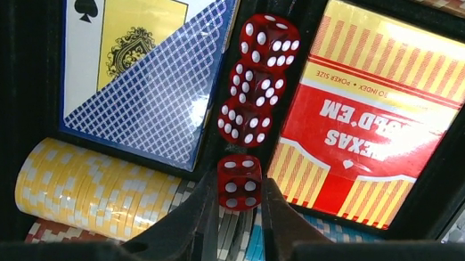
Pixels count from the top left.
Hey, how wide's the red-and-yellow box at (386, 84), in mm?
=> I'd estimate 63 mm.
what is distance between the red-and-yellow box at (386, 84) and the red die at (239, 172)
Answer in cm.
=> The distance is about 6.8 cm.
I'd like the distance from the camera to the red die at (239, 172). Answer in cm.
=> Somewhere near 14.4 cm.
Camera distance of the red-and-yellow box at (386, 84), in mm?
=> I'd say 136 mm.
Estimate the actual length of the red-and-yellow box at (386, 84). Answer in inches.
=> Roughly 3.5 in.
